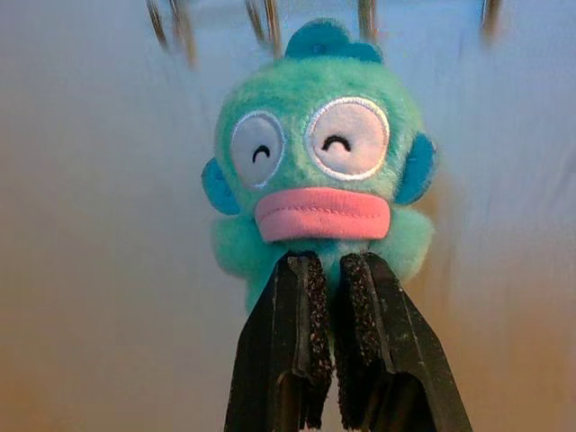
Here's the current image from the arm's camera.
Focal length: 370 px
farther from camera: the spot at pixel (481, 13) or the spot at pixel (367, 212)?
spot at pixel (481, 13)
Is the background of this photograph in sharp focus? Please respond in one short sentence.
No, the background appears blurred.
From the camera, how far is the plush seen at (315, 181), in centimeters? Round it. Number only.
10
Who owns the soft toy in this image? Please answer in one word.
Unknown
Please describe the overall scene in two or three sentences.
A teal plush toy with large round white eyes, a wide pink mouth and blue ear-like fins lies on a pale, smooth surface. The two dark jaws of a gripper extend from the bottom edge of the image and overlap the lower part of the toy. Several blurred, narrow brownish shapes are visible along the top edge.
